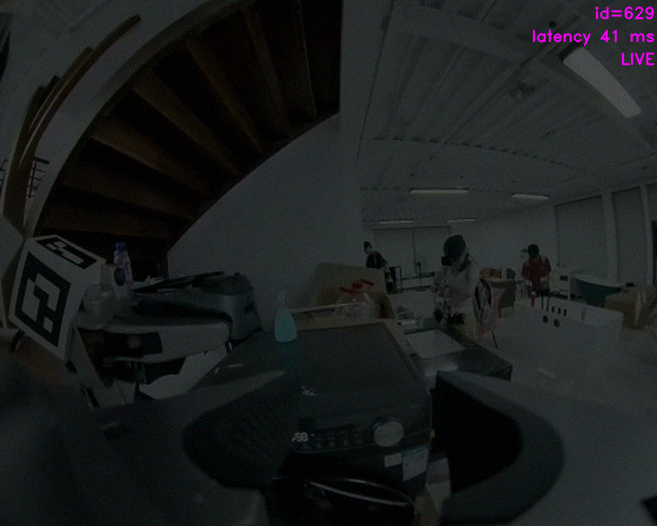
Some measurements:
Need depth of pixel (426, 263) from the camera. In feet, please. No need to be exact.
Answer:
17
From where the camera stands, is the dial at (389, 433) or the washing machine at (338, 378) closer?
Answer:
dial
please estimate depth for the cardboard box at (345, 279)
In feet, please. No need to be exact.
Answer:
6
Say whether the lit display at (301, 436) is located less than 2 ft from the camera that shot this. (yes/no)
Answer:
yes
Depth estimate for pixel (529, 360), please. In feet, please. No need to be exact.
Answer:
6
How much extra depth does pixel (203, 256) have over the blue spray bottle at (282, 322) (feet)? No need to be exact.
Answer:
3
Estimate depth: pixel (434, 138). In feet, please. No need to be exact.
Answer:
7
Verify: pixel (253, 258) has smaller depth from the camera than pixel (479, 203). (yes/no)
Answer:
yes
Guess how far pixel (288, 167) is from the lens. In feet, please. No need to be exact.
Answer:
6
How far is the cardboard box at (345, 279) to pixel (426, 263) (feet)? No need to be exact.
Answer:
14
